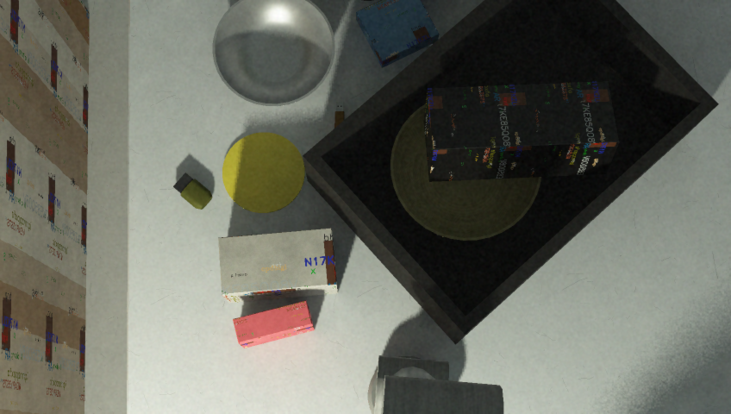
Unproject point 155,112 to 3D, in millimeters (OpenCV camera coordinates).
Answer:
(-252, -113, 1386)

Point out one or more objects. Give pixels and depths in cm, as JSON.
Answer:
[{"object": "bowl", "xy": [273, 50], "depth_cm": 139.9}]

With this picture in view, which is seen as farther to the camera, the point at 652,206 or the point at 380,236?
the point at 652,206

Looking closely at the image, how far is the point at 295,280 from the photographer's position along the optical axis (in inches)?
50.01

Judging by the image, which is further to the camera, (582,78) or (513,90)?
(582,78)

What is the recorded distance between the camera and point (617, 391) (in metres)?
1.321

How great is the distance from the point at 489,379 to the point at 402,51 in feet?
1.308

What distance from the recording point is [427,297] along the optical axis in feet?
4.084

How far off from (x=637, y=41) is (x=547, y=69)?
138 millimetres

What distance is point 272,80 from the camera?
1391 millimetres

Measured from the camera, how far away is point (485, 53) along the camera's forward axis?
140.1 centimetres

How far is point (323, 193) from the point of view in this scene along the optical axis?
1.333 m

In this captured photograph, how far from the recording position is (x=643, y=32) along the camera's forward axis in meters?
1.284

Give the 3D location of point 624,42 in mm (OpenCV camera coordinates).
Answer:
(296, -187, 1316)

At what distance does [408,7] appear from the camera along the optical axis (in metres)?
1.387

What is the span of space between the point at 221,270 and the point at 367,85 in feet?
0.972

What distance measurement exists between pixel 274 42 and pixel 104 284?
2.826 feet

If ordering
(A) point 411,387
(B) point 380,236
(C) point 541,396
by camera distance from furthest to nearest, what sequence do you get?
(C) point 541,396 > (B) point 380,236 > (A) point 411,387
